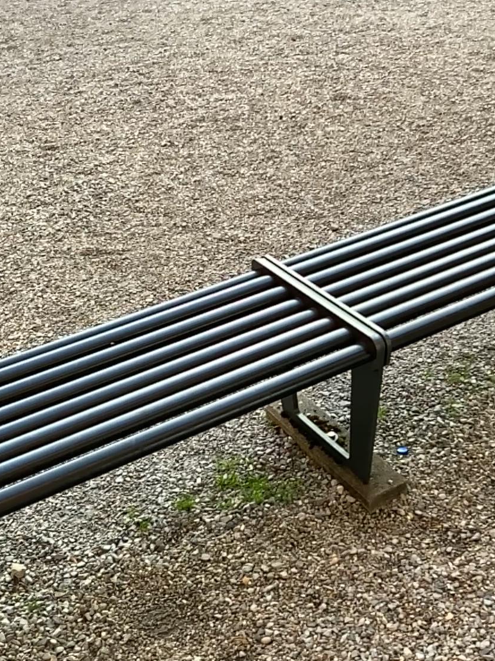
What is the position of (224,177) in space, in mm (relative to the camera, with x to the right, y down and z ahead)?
(-103, -695, 4290)

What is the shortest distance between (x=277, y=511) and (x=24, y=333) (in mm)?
1347

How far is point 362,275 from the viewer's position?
7.63 ft

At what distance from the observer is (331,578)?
2.11 meters

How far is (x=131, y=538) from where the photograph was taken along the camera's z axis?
229cm

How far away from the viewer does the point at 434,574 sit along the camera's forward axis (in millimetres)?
2080

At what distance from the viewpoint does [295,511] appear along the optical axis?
233 centimetres

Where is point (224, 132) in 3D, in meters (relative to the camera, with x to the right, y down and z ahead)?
(-0.11, -1.00, 4.77)

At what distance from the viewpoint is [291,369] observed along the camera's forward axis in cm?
206

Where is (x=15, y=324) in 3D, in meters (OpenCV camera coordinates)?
(-0.81, -0.02, 3.32)

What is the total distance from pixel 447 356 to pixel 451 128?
2026 millimetres

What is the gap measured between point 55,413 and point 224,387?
13.8 inches

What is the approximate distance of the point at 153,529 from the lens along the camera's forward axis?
2.32 metres

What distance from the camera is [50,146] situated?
191 inches

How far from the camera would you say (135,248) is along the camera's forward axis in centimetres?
376
